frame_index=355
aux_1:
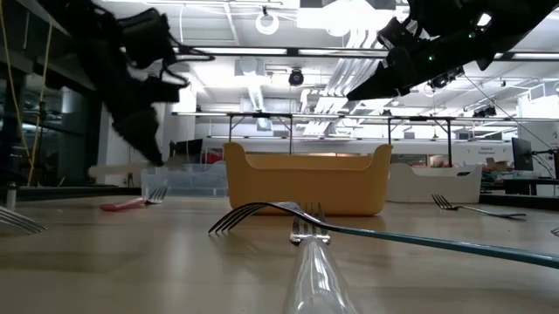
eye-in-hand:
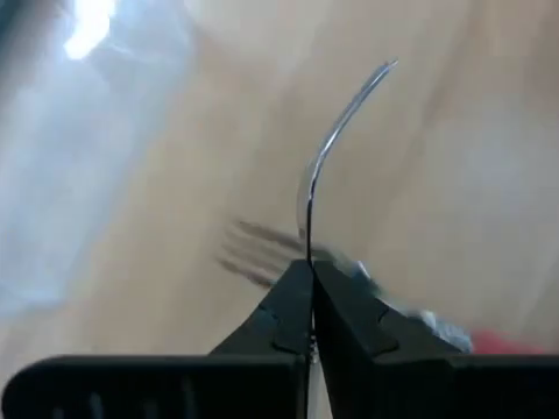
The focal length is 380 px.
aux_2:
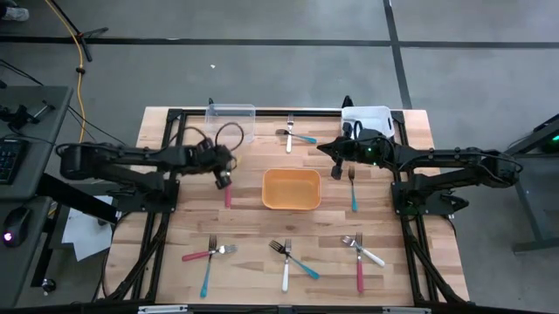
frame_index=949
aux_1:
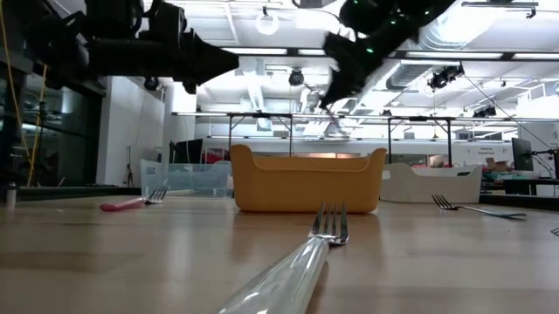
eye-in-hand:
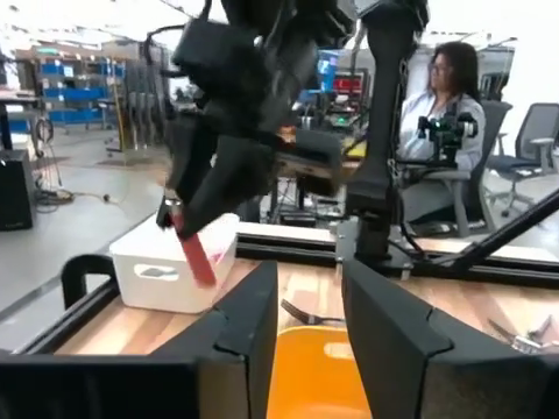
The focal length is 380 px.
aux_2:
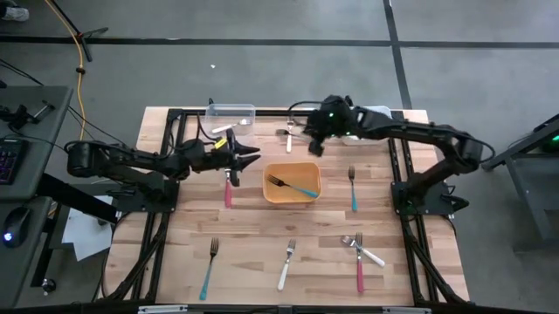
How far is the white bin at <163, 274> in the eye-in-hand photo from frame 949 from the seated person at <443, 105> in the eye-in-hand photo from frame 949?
1669 mm
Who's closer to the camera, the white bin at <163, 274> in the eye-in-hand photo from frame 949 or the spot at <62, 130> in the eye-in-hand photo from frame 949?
The white bin at <163, 274> in the eye-in-hand photo from frame 949
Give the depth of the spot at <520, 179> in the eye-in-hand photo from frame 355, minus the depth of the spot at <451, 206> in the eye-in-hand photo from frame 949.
-1782 mm
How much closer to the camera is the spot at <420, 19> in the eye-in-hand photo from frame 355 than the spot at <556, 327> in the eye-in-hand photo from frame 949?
319 mm
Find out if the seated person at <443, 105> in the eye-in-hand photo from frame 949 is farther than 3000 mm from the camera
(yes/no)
No
